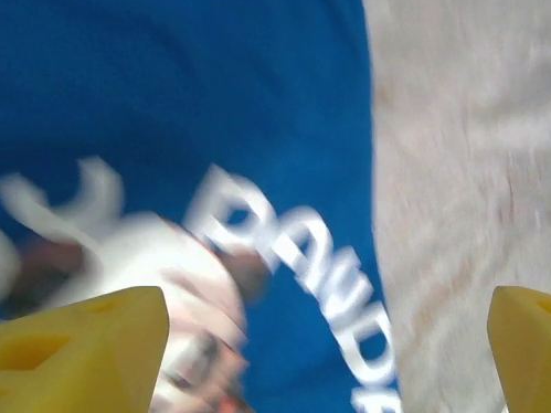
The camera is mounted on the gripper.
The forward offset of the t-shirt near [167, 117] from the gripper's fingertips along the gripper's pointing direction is 3.3 inches.
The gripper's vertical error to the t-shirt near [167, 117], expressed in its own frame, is 0.5 inches up.
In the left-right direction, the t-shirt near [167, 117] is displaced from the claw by 2.4 inches left.
